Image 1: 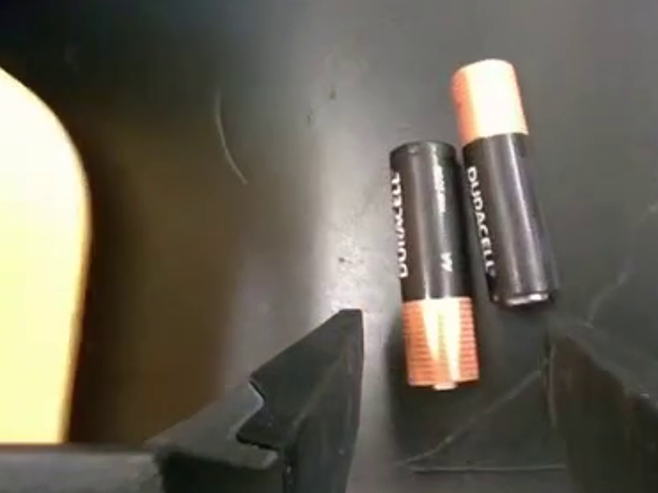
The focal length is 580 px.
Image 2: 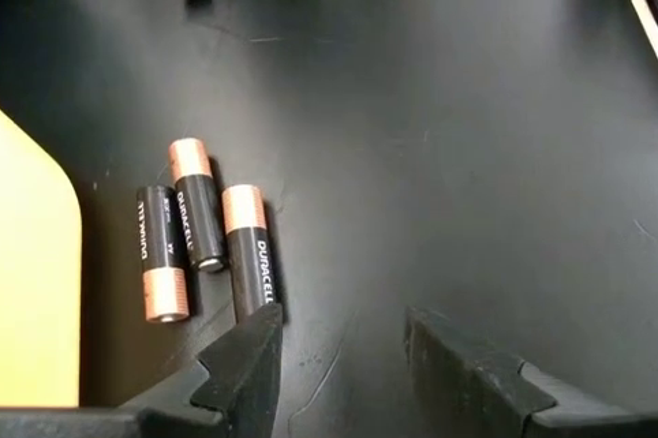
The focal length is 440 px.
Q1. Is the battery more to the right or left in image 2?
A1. left

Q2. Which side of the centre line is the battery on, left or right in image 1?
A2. right

